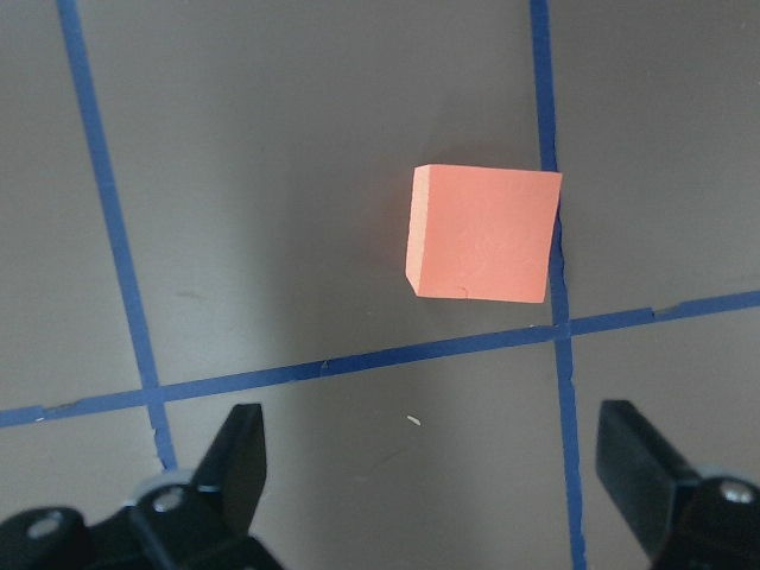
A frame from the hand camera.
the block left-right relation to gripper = right
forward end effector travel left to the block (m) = 0.108
